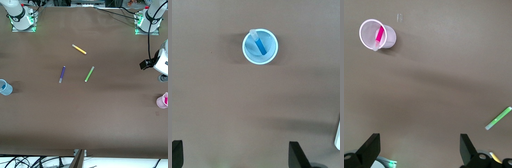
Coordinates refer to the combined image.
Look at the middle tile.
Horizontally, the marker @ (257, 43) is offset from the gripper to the right.
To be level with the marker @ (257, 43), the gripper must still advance thirty-three centimetres.
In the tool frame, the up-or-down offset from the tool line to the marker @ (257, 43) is twelve centimetres up.
